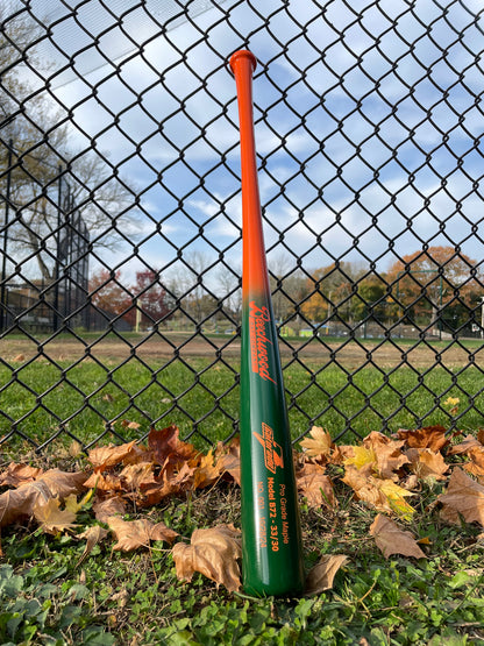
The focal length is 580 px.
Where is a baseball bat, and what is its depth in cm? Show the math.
Position in the image: (263, 395)
Edges: (240, 50), (277, 590)
Size in pixels = sqrt((277 - 240)**2 + (590 - 50)**2) = 541 px
Physical size ~ 76.3 cm
Depth = focal length * physical size / size in pixels = 580 * 76.3 / 541 = 81.8 cm
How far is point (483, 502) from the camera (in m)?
1.014
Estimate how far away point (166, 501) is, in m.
1.063
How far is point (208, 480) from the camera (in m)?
1.102
